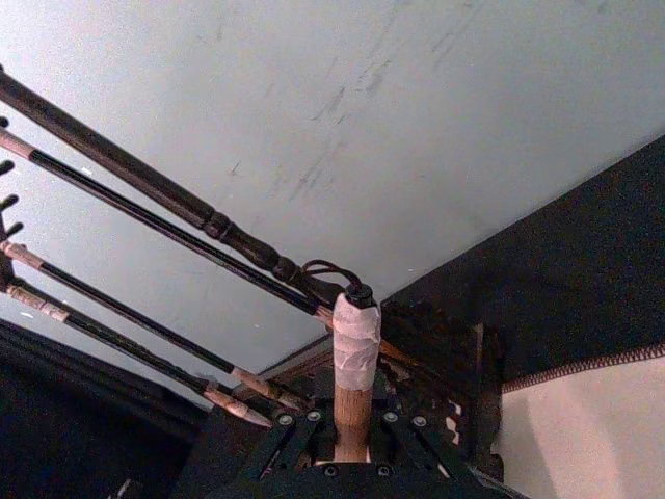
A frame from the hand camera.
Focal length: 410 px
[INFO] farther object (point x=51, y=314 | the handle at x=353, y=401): point x=51, y=314
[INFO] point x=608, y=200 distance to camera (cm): 27.0
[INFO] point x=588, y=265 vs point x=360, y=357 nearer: point x=360, y=357
